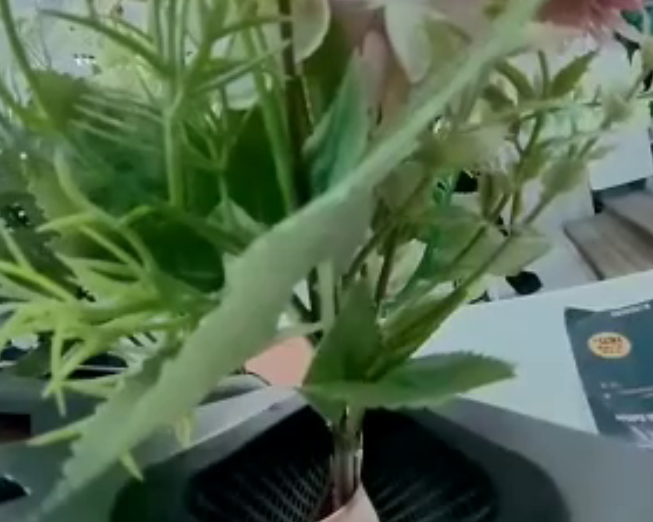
- estimated 3D distance, the spot at x=572, y=221 to the spot at x=593, y=228: 30 cm
- how much farther the spot at x=572, y=221 is than the spot at x=621, y=211: 35 cm
- farthest of the spot at x=614, y=286 and the spot at x=616, y=431: the spot at x=614, y=286
- depth of the spot at x=651, y=158: 196 cm
